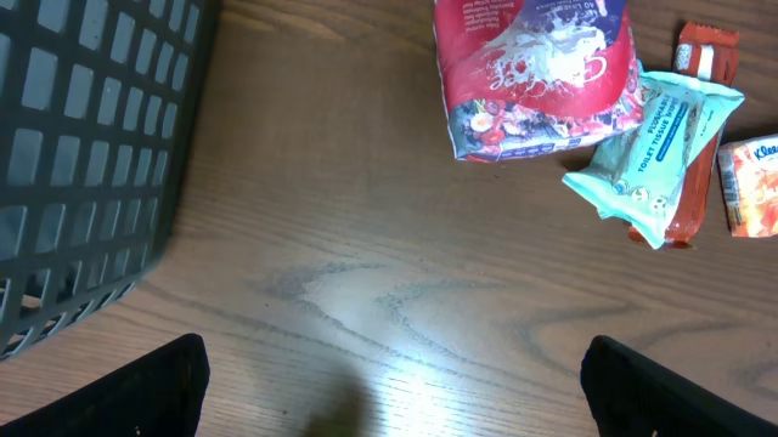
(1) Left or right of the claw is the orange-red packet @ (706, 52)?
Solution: right
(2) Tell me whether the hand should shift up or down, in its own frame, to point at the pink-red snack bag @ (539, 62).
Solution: up
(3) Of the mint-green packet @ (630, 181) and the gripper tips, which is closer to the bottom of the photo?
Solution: the gripper tips
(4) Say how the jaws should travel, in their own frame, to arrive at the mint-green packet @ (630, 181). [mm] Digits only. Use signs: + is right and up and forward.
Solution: [170, -27, 193]
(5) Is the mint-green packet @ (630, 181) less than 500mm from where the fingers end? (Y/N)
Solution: Y
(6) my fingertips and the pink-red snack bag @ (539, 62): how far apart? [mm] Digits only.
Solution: 239
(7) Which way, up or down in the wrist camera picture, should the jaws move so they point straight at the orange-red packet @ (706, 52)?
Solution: up
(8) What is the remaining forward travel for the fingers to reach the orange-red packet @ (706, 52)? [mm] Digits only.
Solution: 254
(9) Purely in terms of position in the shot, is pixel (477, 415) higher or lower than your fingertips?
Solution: lower
